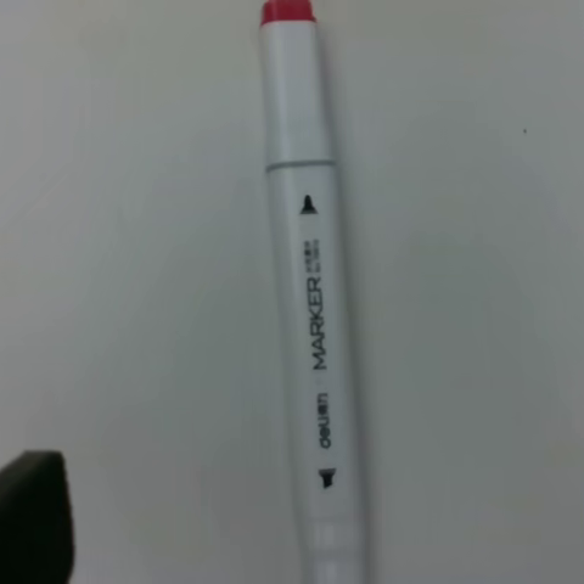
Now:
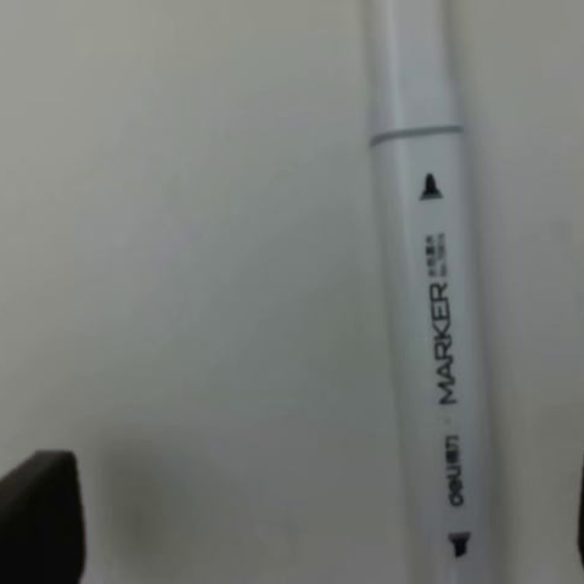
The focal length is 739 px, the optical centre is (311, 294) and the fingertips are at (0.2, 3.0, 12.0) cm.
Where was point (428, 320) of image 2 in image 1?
[305, 305]
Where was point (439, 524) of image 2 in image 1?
[311, 462]
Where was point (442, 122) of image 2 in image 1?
[319, 157]
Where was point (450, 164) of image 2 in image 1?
[324, 189]
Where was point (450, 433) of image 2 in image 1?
[321, 392]
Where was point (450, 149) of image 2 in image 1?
[325, 177]
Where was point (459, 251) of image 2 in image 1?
[329, 253]
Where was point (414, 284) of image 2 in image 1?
[295, 278]
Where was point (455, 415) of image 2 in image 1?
[325, 377]
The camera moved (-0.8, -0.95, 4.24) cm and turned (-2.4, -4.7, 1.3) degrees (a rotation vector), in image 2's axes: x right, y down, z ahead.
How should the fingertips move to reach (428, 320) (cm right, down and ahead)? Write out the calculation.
Match in image 1: (305, 305)
Lens distortion: small
With the camera's turn undone = (305, 305) rotated by (2.4, 4.7, -1.3) degrees = (366, 273)
Disparity in x = 366 - 428 = -62 px
Pixels from centre = 366 - 311 = 55 px
Depth = (focal length * move right - pixels from centre * move ahead) / disparity = (739 * (-0.8) - 55 * 4.24) / (-62) = (-591.2 - 233.2) / (-62) = -824.4 / (-62) = 13.3 cm
Right of the camera = (x - centre x) * depth / focal length = (428 - 311) * 13.3 / 739 = 2.1 cm
Down from the camera = (y - centre y) * depth / focal length = (320 - 294) * 13.3 / 739 = 0.5 cm
Offset = (right, down, depth) - fingertips = (2.1, 0.5, 13.3) - (0.2, 3.0, 12.0) = (1.9, -2.5, 1.3) cm
Would closing now pinch that exact spot? no
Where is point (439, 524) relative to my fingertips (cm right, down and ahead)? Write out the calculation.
Match in image 1: (311, 462)
Lens distortion: small
With the camera's turn undone = (311, 462) rotated by (2.4, 4.7, -1.3) degrees = (375, 430)
Disparity in y = 430 - 524 = -94 px
Pixels from centre = 430 - 294 = 136 px
Depth = (focal length * move down - pixels from centre * move ahead) / disparity = (739 * (-0.95) - 136 * 4.24) / (-94) = (-702.05 - 576.64) / (-94) = -1278.69 / (-94) = 13.6 cm
Right of the camera = (x - centre x) * depth / focal length = (439 - 311) * 13.6 / 739 = 2.4 cm
Down from the camera = (y - centre y) * depth / focal length = (524 - 294) * 13.6 / 739 = 4.2 cm
Offset = (right, down, depth) - fingertips = (2.4, 4.2, 13.6) - (0.2, 3.0, 12.0) = (2.2, 1.2, 1.6) cm
Would closing now pinch that exact spot? maybe
